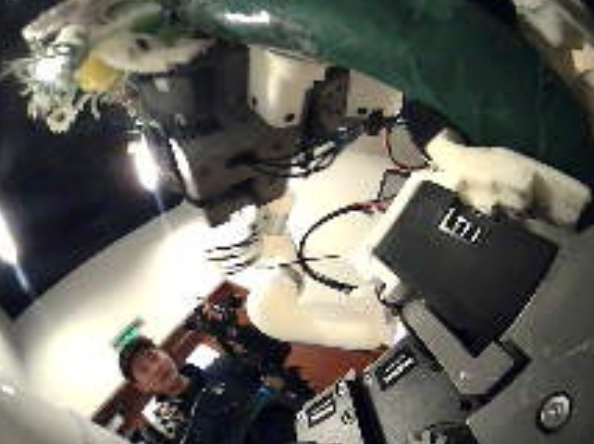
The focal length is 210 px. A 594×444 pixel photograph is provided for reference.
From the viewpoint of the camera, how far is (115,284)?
135.3 centimetres

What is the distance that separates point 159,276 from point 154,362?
1.13 metres

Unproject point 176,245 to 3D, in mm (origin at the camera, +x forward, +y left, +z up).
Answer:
(1808, 1148, -209)

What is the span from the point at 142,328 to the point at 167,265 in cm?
61.8

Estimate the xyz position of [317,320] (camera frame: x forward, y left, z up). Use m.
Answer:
(0.399, -0.044, -0.199)

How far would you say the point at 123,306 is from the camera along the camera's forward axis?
1.21 m

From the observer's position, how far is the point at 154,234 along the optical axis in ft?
6.25

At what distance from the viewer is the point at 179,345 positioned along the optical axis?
113.2cm

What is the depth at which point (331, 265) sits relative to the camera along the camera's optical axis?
1.91 m

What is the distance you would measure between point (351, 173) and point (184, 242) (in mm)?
1859

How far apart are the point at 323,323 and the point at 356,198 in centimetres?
190.5

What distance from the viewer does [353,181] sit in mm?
2215

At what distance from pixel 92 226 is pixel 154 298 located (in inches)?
51.13

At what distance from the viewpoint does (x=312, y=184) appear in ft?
7.27

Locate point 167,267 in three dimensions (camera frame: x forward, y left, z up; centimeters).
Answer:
(158.9, 111.1, -37.9)

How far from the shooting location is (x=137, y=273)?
1.49 m

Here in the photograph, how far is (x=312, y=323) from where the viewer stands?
398 millimetres
